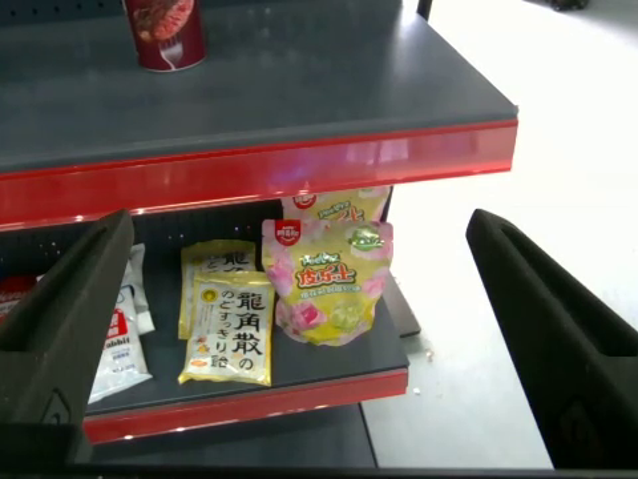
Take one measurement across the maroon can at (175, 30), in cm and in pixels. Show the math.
True size ≈ 5.9 cm
Edge pixels: (135, 37), (200, 27)
Apparent size = √((200 - 135)² + (37 - 27)²) = 66 px
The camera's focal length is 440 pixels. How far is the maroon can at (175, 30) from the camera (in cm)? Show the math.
Distance from the camera = focal length · true size / apparent size = 440 · 5.9 / 66 = 39.3 cm
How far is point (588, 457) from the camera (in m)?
0.079
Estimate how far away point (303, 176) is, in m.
0.329
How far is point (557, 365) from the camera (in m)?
0.088
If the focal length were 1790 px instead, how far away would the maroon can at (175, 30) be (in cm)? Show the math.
Distance from the camera = focal length · true size / apparent size = 1790 · 5.9 / 66 = 160.0 cm
